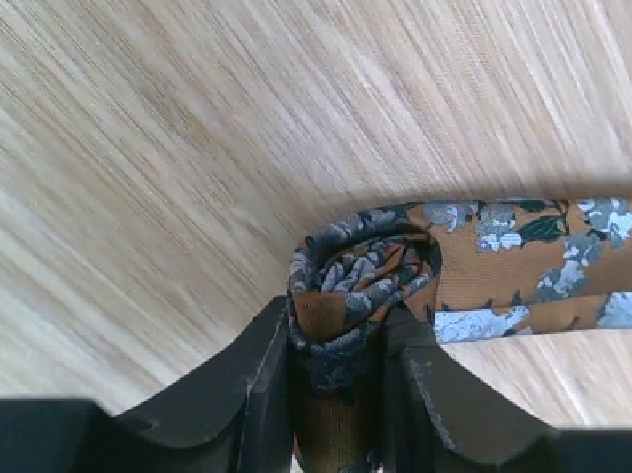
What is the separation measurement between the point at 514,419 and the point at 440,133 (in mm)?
97

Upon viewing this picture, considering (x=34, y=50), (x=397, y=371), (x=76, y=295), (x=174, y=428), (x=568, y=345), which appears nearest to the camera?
(x=174, y=428)

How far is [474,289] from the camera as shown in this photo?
6.58 inches

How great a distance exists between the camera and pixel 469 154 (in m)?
0.166

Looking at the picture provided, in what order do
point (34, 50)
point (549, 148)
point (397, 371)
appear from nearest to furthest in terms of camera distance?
point (397, 371)
point (34, 50)
point (549, 148)

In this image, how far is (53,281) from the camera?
14.1cm

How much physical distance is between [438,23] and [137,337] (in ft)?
0.344

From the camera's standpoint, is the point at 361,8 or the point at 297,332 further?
the point at 361,8

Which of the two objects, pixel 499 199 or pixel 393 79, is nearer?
pixel 393 79

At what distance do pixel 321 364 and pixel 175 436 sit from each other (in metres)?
0.053

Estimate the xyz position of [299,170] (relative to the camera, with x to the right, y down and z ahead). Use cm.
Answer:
(-0.4, -1.6, 15.1)

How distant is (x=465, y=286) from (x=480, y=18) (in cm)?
6.8

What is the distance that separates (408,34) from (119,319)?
9.6 centimetres

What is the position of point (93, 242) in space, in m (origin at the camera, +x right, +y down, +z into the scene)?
(-0.049, 0.001, 0.141)

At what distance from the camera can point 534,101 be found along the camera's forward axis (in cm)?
16.7

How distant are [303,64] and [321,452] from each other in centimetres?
8.4

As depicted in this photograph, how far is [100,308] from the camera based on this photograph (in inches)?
5.80

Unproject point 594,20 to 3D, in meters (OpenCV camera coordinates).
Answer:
(0.075, -0.058, 0.164)

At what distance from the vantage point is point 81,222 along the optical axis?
0.455 feet

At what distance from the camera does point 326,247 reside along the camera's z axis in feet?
0.478

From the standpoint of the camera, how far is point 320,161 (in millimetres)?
152

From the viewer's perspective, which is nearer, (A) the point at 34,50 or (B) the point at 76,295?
(A) the point at 34,50

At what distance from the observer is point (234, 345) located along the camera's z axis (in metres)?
0.110
